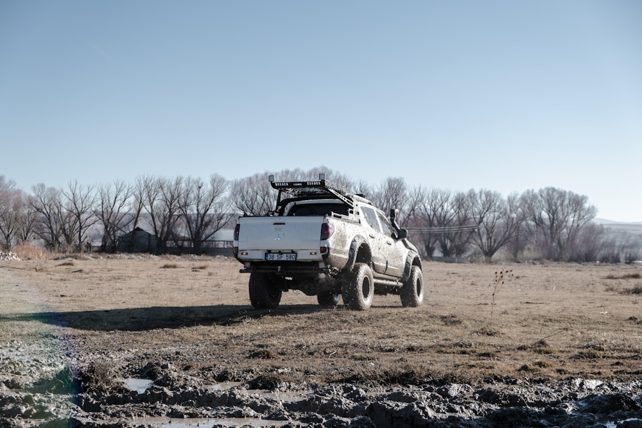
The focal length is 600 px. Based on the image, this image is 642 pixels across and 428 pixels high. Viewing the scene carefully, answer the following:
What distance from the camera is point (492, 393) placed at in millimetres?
4977

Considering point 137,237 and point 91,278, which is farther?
point 137,237

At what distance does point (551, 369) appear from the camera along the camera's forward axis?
6.26 metres

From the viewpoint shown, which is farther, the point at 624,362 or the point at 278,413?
the point at 624,362

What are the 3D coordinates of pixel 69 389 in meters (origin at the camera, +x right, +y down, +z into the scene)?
(-2.22, 1.55, 5.30)

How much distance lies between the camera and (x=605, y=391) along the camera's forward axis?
5.30 metres

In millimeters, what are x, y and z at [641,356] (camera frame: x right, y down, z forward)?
(3767, 1674, 7051)

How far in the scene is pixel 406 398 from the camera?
4898 mm

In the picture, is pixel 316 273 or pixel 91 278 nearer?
pixel 316 273

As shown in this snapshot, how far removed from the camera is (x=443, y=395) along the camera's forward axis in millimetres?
5055

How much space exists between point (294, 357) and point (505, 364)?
7.79 ft

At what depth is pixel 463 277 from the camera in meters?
29.8

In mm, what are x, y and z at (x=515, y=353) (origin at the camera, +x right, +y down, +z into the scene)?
(2366, 1705, 7312)

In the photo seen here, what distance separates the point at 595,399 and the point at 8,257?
3410 centimetres

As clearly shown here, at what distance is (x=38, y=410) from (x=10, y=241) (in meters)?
81.4

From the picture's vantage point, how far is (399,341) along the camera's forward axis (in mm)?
8266

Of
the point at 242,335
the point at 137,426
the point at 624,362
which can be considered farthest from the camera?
the point at 242,335

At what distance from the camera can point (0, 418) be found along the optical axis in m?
4.38

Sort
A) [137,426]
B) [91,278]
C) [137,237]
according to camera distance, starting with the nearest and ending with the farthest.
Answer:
1. [137,426]
2. [91,278]
3. [137,237]

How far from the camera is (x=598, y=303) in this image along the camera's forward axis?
14383 millimetres

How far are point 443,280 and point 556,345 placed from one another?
19.1 metres

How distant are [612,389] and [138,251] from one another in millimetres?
69540

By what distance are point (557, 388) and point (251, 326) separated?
552 cm
